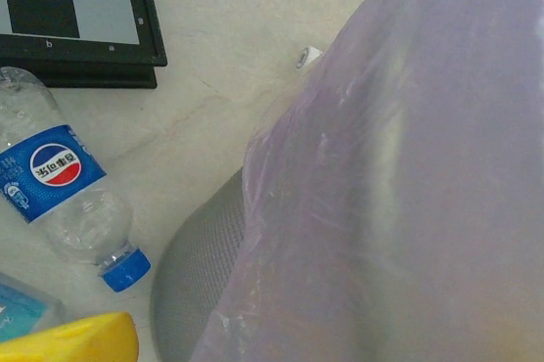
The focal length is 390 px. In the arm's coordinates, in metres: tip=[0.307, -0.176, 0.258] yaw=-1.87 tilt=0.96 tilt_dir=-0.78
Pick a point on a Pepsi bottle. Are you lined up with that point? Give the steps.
Pepsi bottle: pixel (65, 196)
Going straight down, the gripper lands at: (127, 332)
Gap right in the picture ≈ -0.057 m
Gap up in the picture ≈ 0.079 m
Picture right, in the arm's axes = (cos(yaw), sin(yaw)) = (cos(-1.87), sin(-1.87)) = (-0.295, -0.956)
Picture up, in the arm's axes = (-sin(yaw), cos(yaw)) = (0.956, -0.295)
Move = gap right × picture right + gap up × picture up = -0.057 × (-0.295, -0.956) + 0.079 × (0.956, -0.295) = (0.092, 0.031) m
New position = tip + move = (0.307, -0.176) + (0.092, 0.031) = (0.399, -0.145) m
Length of the move = √(0.092² + 0.031²) = 0.097 m
Lined up (within 0.02 m)? 0.097 ≥ 0.02, so no
